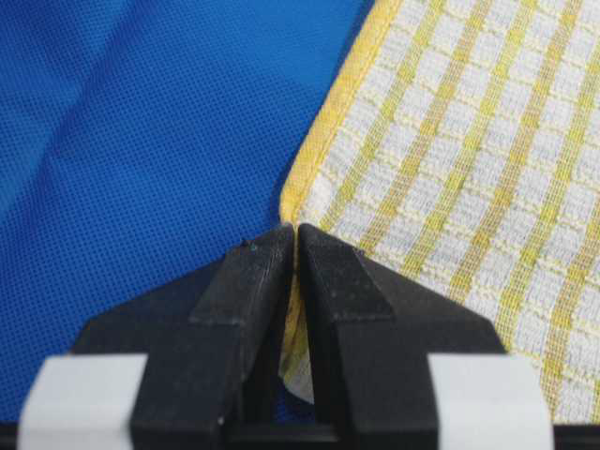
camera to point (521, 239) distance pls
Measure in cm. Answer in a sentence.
The camera is 17.3 cm from point (521, 239).

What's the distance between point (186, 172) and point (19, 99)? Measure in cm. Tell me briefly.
Looks like 5.7 cm.

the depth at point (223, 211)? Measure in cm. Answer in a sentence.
It's roughly 16.7 cm from the lens.

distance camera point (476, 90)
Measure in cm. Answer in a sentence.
The depth is 18.7 cm.

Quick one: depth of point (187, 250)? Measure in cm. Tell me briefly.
About 16.3 cm from the camera.

